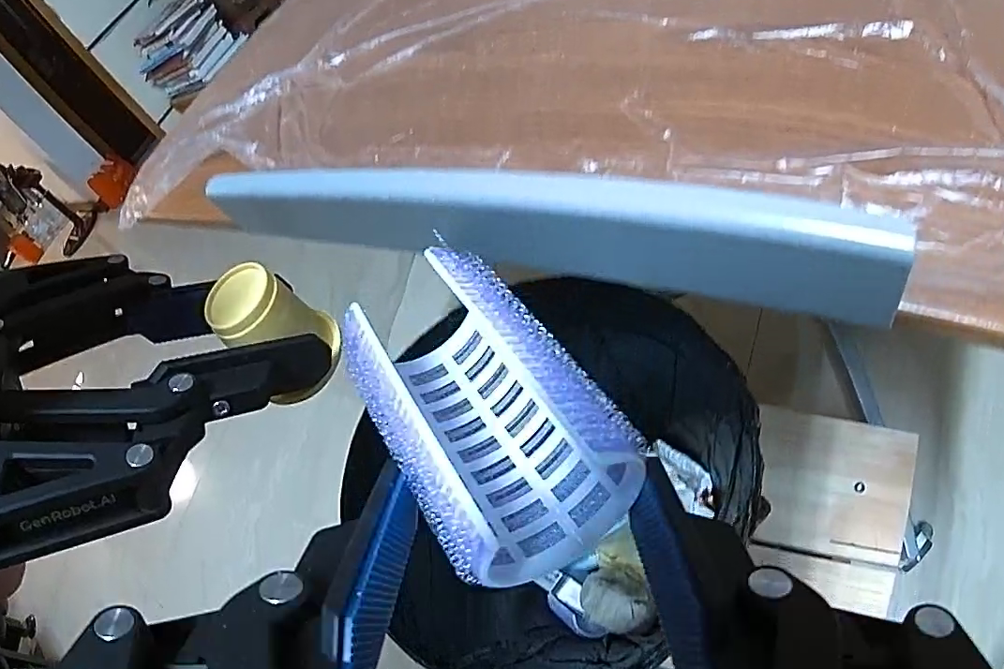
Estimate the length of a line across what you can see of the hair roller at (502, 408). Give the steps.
Actual size ≈ 4.0 cm
Edges: (409, 479), (571, 357)
Apparent size = √((571 − 409)² + (479 − 357)²) = 203 px
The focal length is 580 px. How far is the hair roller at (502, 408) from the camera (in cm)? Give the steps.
Distance from the camera = focal length × actual size ÷ apparent size = 580 × 4.0 ÷ 203 = 11.4 cm
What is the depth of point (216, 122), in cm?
34.0
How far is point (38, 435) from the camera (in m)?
0.107
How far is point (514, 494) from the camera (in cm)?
10.4
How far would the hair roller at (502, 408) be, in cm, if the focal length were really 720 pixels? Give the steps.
Distance from the camera = focal length × actual size ÷ apparent size = 720 × 4.0 ÷ 203 = 14.2 cm
